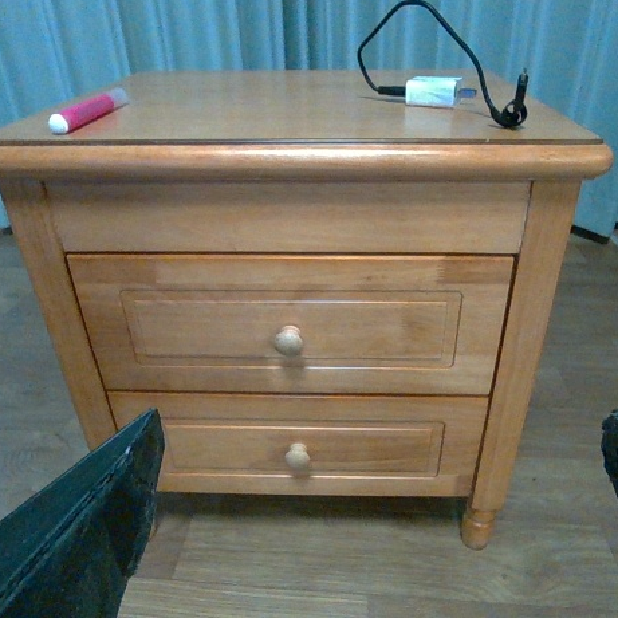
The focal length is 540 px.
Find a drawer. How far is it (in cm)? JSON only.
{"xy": [231, 323], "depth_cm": 47.1}
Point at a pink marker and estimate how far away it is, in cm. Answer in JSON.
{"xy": [85, 111], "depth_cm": 44.2}
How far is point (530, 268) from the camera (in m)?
0.435
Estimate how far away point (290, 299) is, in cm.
45.5
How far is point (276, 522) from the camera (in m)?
0.685
